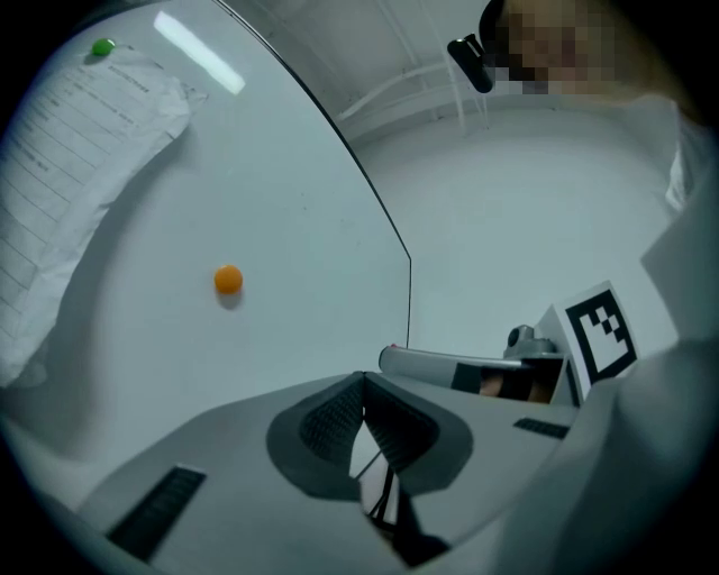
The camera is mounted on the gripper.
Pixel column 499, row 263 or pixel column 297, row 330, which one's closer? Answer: It looks like pixel column 297, row 330 is nearer.
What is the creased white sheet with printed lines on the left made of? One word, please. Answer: Paper
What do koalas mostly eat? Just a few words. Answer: Eucalyptus leaves
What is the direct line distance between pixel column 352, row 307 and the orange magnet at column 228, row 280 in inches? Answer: Best guess: 9.9 in.
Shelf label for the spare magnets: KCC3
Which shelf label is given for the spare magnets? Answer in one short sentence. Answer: The spare magnets go on the shelf labelled KCC3.
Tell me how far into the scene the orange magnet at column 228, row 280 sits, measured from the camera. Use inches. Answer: I'd say 5.5 in.
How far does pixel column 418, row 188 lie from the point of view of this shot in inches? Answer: The depth is 44.6 in.
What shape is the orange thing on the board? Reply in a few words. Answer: It's round.
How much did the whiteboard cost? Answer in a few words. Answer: Can't tell from the photo.
